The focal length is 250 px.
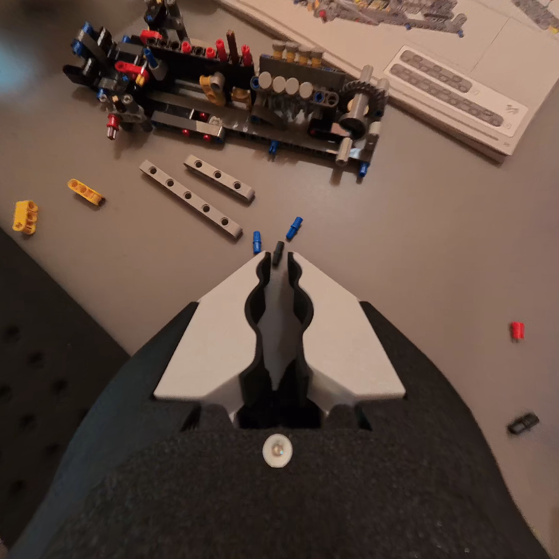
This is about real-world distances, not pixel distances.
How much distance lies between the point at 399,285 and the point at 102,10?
324mm

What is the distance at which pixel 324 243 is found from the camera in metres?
0.166

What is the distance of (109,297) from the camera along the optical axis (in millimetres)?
165

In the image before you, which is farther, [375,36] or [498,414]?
[375,36]

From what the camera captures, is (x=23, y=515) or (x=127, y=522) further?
(x=23, y=515)

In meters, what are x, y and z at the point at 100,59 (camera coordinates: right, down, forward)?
(-0.130, -0.160, 0.182)

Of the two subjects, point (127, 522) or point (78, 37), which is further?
point (78, 37)

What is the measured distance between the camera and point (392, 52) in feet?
0.612

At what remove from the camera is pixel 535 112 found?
0.173m

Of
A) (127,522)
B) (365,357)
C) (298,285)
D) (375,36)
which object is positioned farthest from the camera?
(375,36)

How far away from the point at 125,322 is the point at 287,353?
10.7 cm

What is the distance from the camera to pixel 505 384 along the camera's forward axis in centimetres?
14.5

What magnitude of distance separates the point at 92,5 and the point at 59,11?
1.09 inches

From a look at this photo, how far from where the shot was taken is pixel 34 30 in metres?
0.208

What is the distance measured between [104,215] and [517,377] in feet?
0.938

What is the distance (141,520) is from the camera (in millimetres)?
41

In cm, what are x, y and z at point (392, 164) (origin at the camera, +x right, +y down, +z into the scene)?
(8.0, -8.1, 17.4)

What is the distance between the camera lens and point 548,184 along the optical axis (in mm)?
166

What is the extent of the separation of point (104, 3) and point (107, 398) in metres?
0.317

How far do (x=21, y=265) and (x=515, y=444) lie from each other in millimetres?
316

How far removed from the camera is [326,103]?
152 millimetres

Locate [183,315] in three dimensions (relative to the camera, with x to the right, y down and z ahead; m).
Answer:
(-0.034, 0.013, 0.090)

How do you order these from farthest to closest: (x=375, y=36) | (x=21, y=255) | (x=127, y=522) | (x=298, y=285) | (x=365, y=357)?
(x=375, y=36), (x=21, y=255), (x=298, y=285), (x=365, y=357), (x=127, y=522)
